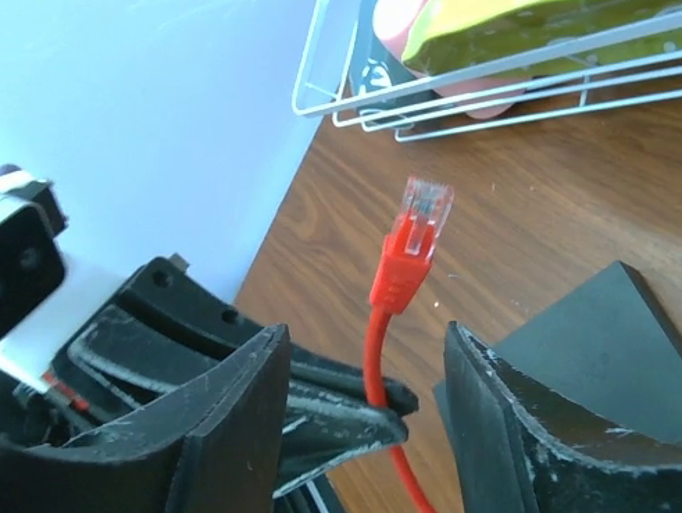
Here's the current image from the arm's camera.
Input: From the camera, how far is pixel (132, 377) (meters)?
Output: 0.198 m
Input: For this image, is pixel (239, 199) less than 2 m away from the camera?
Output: Yes
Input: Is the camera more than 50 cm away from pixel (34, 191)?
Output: No
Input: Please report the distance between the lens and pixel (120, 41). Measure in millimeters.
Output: 573 mm
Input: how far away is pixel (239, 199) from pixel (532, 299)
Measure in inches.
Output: 17.5 in
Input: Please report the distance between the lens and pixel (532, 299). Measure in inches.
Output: 14.5 in
